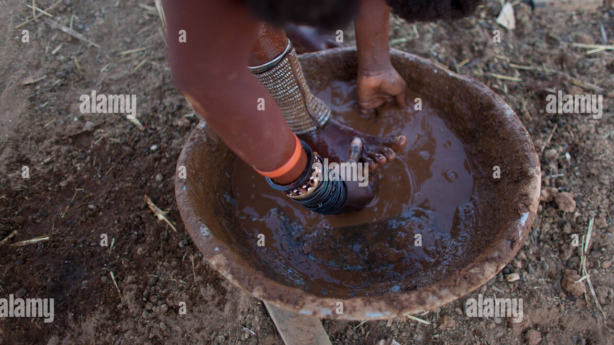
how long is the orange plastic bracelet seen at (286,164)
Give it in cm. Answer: Roughly 6.3 centimeters
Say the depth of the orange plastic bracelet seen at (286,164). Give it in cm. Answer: Roughly 67.2 centimeters
